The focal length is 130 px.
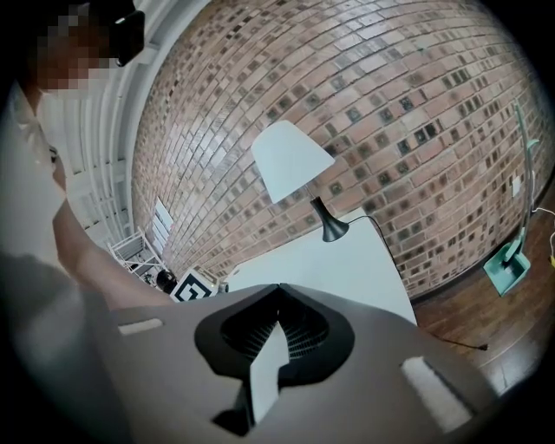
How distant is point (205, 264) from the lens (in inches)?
42.42

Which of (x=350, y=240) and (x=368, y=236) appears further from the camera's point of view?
(x=350, y=240)

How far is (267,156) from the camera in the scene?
31.2cm

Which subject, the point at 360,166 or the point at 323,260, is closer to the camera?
the point at 323,260

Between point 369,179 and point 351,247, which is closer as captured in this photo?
point 351,247

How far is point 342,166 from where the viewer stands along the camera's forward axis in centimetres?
41.6

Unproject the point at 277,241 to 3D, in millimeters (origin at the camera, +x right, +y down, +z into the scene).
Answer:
(-3, 109, 655)

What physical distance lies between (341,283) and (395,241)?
1.376 feet

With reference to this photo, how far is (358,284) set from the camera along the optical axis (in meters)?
0.202

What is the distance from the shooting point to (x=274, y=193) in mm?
341

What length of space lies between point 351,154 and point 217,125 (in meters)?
0.598

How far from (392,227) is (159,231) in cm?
206.3

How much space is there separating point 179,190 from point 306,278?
0.977 meters

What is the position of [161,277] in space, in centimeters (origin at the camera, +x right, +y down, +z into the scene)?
(-120.7, 60.0, 101.7)

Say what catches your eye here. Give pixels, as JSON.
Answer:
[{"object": "brick wall", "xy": [416, 103]}]

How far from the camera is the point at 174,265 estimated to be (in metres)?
1.525

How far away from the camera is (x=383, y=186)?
38.5 centimetres

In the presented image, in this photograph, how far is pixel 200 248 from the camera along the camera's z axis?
3.211ft
